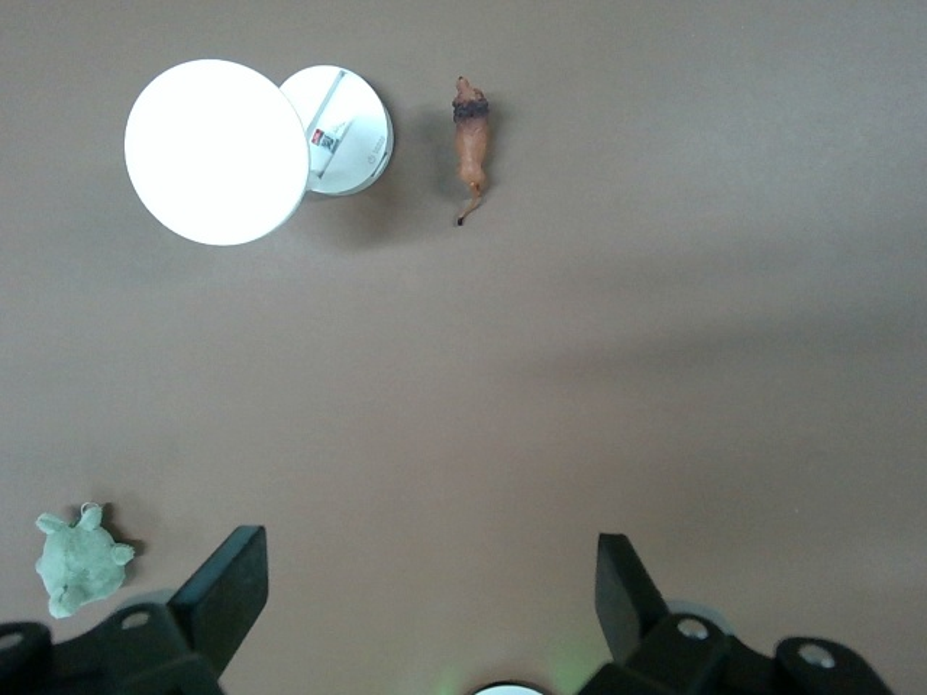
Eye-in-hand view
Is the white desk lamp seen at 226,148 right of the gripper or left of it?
left
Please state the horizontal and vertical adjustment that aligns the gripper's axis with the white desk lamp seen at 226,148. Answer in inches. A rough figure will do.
6 inches left, 7 inches up
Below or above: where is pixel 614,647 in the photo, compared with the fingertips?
below
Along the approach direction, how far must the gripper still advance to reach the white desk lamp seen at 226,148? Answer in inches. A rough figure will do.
9 inches
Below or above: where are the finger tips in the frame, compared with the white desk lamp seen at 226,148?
below
